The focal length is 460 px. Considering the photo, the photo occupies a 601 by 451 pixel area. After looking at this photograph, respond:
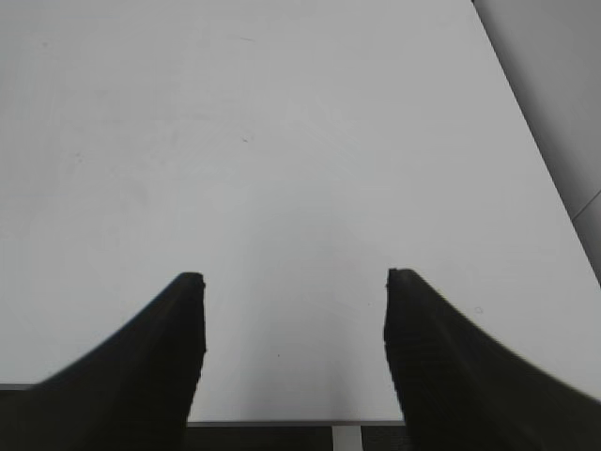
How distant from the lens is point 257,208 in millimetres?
423

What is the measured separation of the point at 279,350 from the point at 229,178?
17.4 cm

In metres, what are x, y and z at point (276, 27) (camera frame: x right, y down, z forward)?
(-0.034, -0.234, 0.599)

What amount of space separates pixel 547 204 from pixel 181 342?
17.83 inches

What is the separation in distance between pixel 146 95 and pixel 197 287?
440 mm

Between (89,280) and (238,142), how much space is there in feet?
0.631

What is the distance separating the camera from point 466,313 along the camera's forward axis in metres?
0.380

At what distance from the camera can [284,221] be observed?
417 mm

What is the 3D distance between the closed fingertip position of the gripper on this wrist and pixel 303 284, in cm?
26.3

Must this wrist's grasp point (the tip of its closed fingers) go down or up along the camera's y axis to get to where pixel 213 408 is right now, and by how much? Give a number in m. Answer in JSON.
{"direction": "down", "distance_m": 0.112}

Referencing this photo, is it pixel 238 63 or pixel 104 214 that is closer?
pixel 104 214

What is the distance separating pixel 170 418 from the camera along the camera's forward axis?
9.2cm

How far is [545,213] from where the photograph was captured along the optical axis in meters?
0.453

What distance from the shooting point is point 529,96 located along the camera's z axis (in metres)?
0.605

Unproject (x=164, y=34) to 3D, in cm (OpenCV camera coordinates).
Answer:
(-16.8, -21.2, 56.6)

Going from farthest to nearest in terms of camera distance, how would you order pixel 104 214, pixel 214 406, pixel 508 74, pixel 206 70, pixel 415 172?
pixel 508 74 → pixel 206 70 → pixel 415 172 → pixel 104 214 → pixel 214 406

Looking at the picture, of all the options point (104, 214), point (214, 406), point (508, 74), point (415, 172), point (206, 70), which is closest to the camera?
point (214, 406)

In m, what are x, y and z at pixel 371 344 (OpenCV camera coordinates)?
(0.053, 0.105, 0.357)

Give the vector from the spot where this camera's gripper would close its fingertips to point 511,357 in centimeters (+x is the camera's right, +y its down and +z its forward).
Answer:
(3.7, 0.0, -4.1)

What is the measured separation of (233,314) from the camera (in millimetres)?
360

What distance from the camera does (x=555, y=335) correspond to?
37.6 centimetres

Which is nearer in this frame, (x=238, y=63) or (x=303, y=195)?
(x=303, y=195)

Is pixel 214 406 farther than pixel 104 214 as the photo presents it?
No

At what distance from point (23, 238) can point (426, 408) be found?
0.385 metres

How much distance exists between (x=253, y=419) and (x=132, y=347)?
0.866ft

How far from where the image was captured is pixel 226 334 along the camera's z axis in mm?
350

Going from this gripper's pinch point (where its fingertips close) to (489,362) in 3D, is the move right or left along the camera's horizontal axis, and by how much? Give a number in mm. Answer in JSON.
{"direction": "right", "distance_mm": 33}
